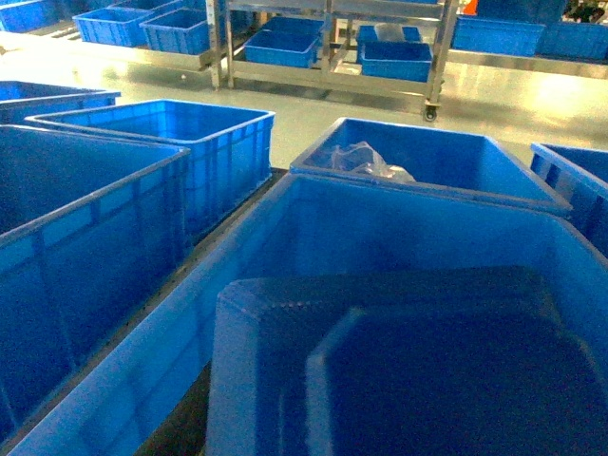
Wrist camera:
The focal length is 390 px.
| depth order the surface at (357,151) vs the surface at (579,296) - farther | The surface at (357,151). |
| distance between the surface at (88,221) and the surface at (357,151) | 49.0 cm. |
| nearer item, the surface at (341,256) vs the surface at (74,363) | The surface at (74,363). |
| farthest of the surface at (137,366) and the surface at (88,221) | The surface at (88,221). |
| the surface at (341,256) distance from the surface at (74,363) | 31.8 cm. |
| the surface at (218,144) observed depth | 66.1 cm. |
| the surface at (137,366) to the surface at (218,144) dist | 52.8 cm. |
